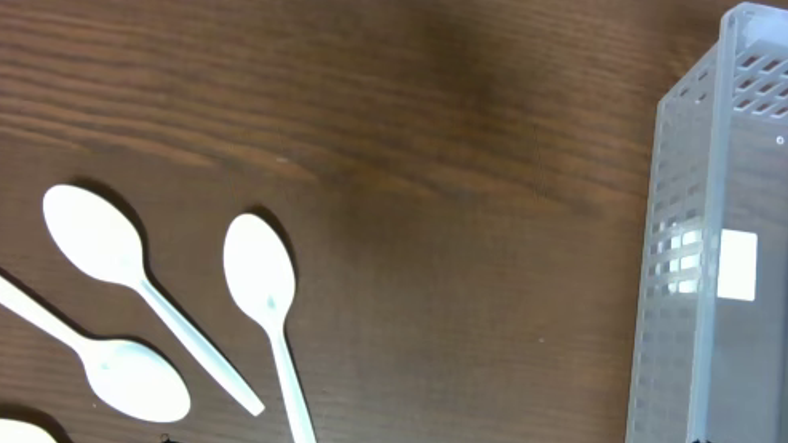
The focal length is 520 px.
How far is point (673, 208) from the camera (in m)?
0.295
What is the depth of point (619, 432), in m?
0.326
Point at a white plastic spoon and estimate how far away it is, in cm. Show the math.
Location: (95, 232)
Edge pixels: (49, 190), (262, 402)
Apparent span = √((262 − 49)² + (402 − 190)²) = 301 px
Physical span ≈ 17.0 cm
Depth = focal length × physical span ÷ apparent span = 520 × 17.0 ÷ 301 = 29.4 cm
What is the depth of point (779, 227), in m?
0.346
